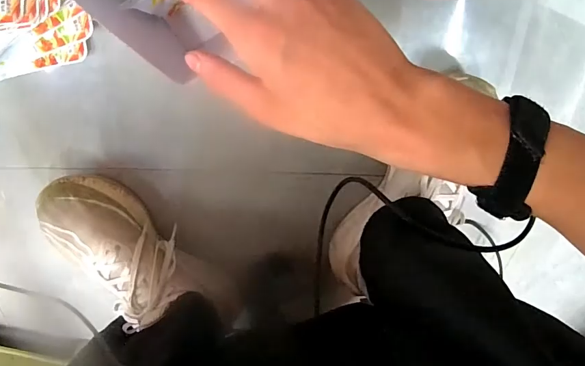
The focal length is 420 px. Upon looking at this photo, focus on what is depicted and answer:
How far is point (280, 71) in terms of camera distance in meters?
0.202

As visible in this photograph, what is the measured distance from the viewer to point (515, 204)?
0.205m

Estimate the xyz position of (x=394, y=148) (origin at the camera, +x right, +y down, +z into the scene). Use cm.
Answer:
(5.2, -1.8, 21.2)

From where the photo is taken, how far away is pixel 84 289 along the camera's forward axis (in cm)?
51.4

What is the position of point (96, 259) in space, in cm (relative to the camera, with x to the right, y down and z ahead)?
(-19.8, 7.8, 39.0)

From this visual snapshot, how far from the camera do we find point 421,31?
14.45 inches

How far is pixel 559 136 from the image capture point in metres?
0.191

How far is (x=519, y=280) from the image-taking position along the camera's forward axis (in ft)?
2.131

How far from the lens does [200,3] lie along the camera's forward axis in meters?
0.213

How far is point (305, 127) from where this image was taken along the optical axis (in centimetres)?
21.9

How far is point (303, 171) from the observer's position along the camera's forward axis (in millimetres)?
445

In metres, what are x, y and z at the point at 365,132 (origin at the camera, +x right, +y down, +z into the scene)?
(0.037, -0.026, 0.213)
